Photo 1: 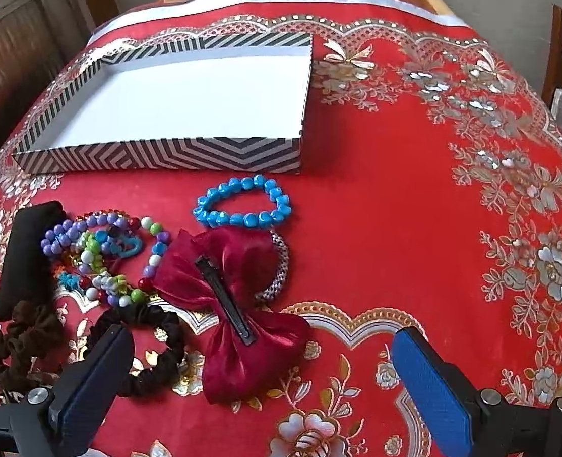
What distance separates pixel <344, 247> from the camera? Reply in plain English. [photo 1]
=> The distance between the lens and pixel <344, 247> is 205 mm.
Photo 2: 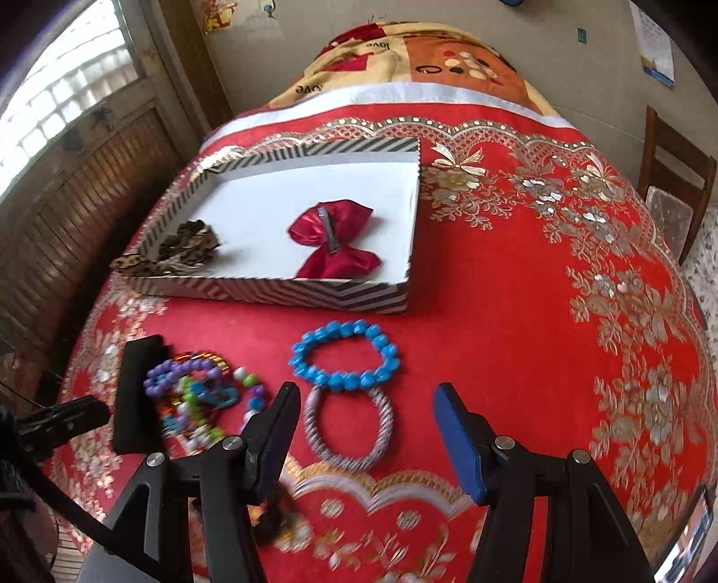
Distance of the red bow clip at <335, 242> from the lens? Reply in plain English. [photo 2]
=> Looking through the camera, the red bow clip at <335, 242> is about 211 mm away.
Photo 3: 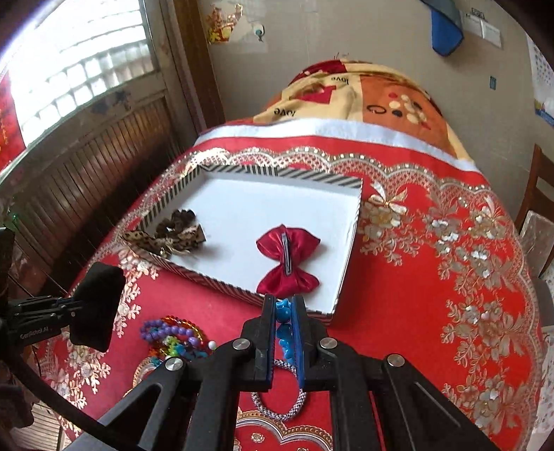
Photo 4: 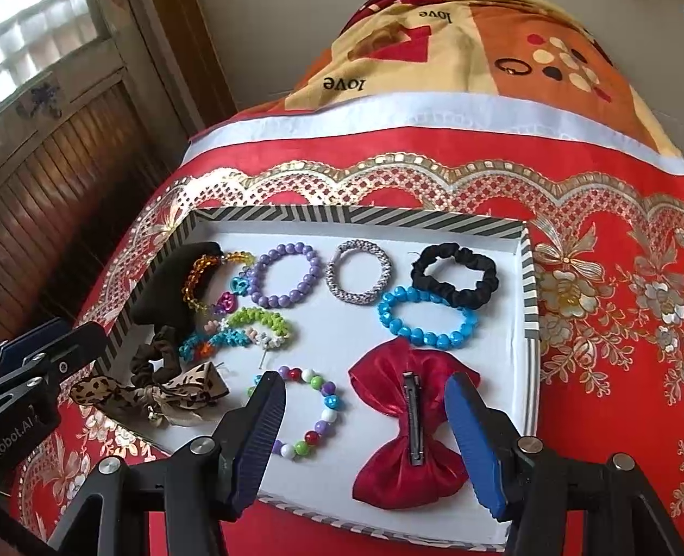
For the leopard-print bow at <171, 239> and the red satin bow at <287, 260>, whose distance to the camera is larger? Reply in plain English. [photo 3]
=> From the camera's viewpoint, the farther of the leopard-print bow at <171, 239> and the red satin bow at <287, 260> is the leopard-print bow.
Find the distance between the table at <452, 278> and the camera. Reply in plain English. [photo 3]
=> The z-distance from the camera to the table at <452, 278> is 210 mm.
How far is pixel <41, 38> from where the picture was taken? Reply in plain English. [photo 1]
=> Pixel <41, 38> sits 468 mm from the camera.
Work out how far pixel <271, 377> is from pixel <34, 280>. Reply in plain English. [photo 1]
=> Between pixel <271, 377> and pixel <34, 280>, the distance is 187 mm.
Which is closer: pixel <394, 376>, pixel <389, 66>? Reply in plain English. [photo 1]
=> Looking at pixel <394, 376> and pixel <389, 66>, the camera sits closer to pixel <394, 376>.
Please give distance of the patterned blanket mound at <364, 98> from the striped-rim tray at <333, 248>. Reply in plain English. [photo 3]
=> The segment joining the patterned blanket mound at <364, 98> and the striped-rim tray at <333, 248> has a length of 445 mm.
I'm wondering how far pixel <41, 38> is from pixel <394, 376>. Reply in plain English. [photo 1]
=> Measured point to point, pixel <394, 376> and pixel <41, 38> are 889 mm apart.
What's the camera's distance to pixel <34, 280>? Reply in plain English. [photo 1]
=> Relative to the camera, pixel <34, 280> sits at a depth of 177 mm.
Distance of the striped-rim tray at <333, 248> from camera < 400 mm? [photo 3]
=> yes
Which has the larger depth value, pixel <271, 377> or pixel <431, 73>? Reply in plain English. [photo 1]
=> Looking at pixel <271, 377> and pixel <431, 73>, the one further back is pixel <431, 73>.
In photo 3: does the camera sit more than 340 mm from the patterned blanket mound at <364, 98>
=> yes
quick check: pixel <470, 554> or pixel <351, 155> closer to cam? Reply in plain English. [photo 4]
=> Between pixel <470, 554> and pixel <351, 155>, the one more in the foreground is pixel <470, 554>.
